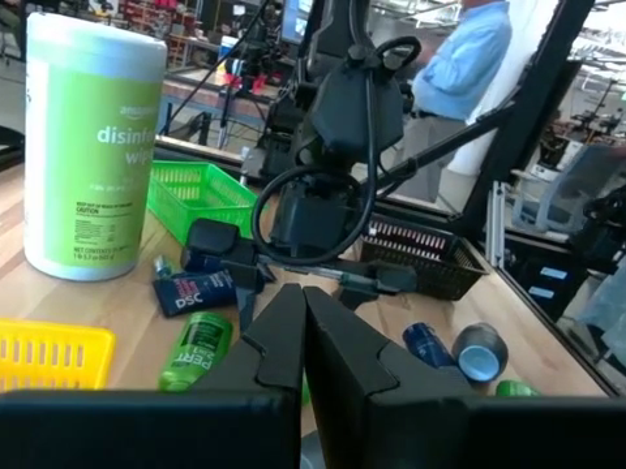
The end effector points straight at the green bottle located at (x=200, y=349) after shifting 5.6 cm to the left and 12.9 cm down.
